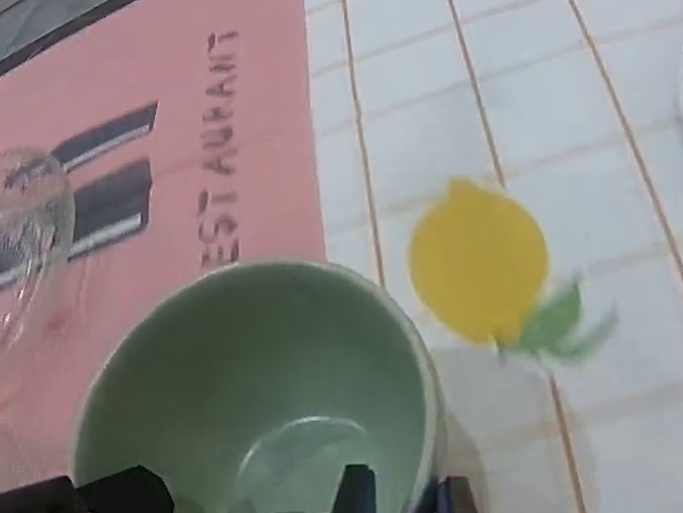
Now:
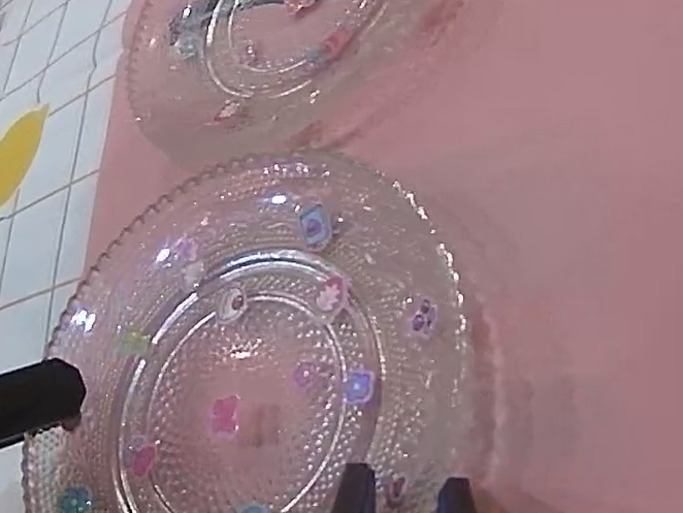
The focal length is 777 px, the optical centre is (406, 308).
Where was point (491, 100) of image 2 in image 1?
[75, 392]
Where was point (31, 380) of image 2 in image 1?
out of view
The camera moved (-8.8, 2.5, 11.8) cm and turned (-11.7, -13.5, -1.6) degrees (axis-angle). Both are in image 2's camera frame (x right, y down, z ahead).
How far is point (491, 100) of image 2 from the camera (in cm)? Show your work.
In image 1: (75, 392)
Lens distortion: too large to triangulate
Depth ≈ 21.1 cm
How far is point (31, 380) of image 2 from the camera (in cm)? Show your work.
In image 1: out of view, so can't triangulate
Depth ≈ 19.9 cm
